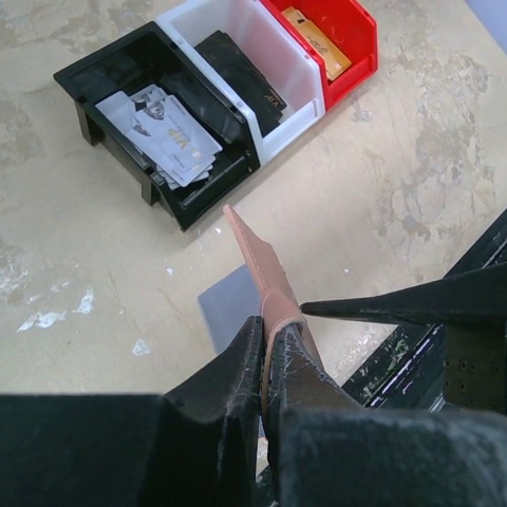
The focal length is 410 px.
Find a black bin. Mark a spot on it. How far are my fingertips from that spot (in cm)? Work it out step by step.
Where the fingertips would meet: pixel (272, 326), depth ≈ 14.8 cm
Black bin: pixel (144, 58), depth ≈ 44.5 cm
Forward = object depth − fingertip depth = 44.5 − 14.8 = 29.7 cm
Right of the fingertips ≈ -15.8 cm
Down from the fingertips ≈ -24.2 cm
Total distance = √(forward² + right² + down²) = √(29.7² + (-15.8)² + (-24.2)²) = 41.4 cm
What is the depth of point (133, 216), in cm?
44.5
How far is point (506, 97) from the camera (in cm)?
70.1
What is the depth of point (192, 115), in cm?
48.0
